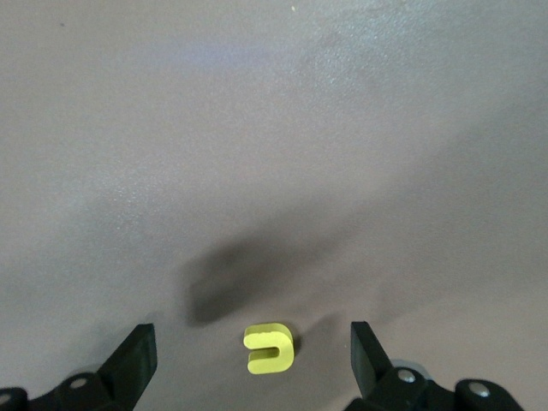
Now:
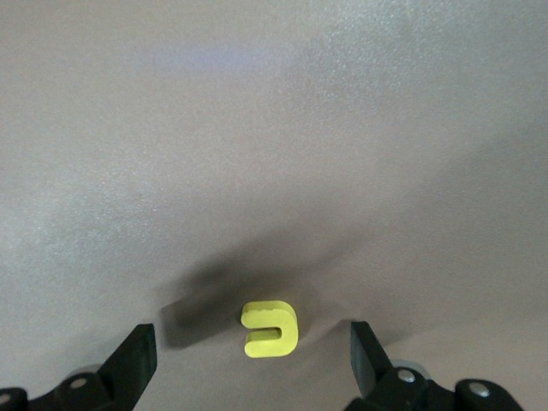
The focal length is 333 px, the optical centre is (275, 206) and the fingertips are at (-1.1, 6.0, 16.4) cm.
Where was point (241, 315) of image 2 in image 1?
[244, 336]
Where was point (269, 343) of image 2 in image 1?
[268, 361]
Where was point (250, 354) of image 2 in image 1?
[252, 371]
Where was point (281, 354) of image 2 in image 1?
[279, 370]
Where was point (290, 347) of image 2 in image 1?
[287, 364]
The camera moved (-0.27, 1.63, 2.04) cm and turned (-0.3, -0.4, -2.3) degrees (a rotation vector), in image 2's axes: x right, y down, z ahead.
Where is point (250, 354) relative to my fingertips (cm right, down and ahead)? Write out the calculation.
Match in image 1: (252, 371)
Lens distortion: small
Without the rotation = (252, 371) rotated by (0.3, 0.4, 2.3) degrees = (248, 368)
Disparity in y = 368 - 354 = 14 px
Pixels from centre = 368 - 206 = 162 px
Depth = (focal length · move down - pixels from centre · move ahead) / disparity = (333 · 1.63 - 162 · 2.04) / 14 = (542.79 - 330.48) / 14 = 212.31 / 14 = 15.2 cm
Right of the camera = (x - centre x) · depth / focal length = (250 - 275) · 15.2 / 333 = -1.1 cm
Down from the camera = (y - centre y) · depth / focal length = (354 - 206) · 15.2 / 333 = 6.8 cm
From the fingertips = (right, down, depth) - fingertips = (-1.1, 6.8, 15.2) - (-1.1, 6.0, 16.4) = (0.0, 0.8, -1.2) cm
Between the fingers? yes
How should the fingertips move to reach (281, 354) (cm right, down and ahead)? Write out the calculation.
Match in image 1: (279, 370)
Lens distortion: small
Without the rotation = (279, 370) rotated by (0.3, 0.4, 2.3) degrees = (275, 368)
Disparity in y = 368 - 354 = 14 px
Pixels from centre = 368 - 206 = 162 px
Depth = (focal length · move down - pixels from centre · move ahead) / disparity = (333 · 1.63 - 162 · 2.04) / 14 = (542.79 - 330.48) / 14 = 212.31 / 14 = 15.2 cm
Right of the camera = (x - centre x) · depth / focal length = (281 - 275) · 15.2 / 333 = 0.3 cm
Down from the camera = (y - centre y) · depth / focal length = (354 - 206) · 15.2 / 333 = 6.8 cm
From the fingertips = (right, down, depth) - fingertips = (0.3, 6.8, 15.2) - (-1.1, 6.0, 16.4) = (1.4, 0.8, -1.2) cm
Between the fingers? yes
